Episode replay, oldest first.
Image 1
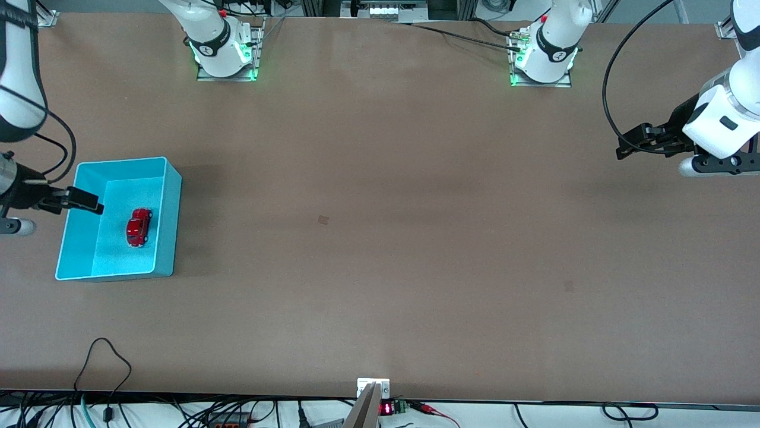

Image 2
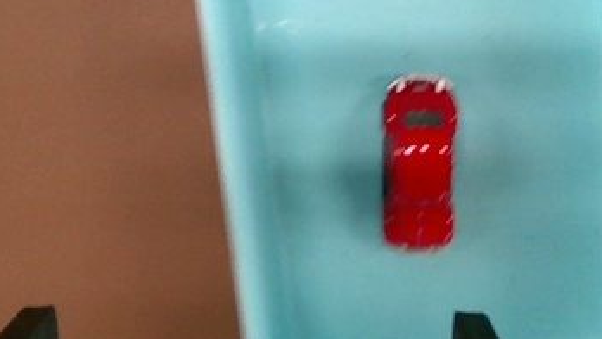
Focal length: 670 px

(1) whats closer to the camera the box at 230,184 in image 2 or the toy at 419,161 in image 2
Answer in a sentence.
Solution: Pretty sure it's the box.
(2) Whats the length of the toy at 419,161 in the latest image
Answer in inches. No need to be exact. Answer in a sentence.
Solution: It measures roughly 4 inches.
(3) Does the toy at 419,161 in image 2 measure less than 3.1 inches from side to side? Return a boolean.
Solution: True
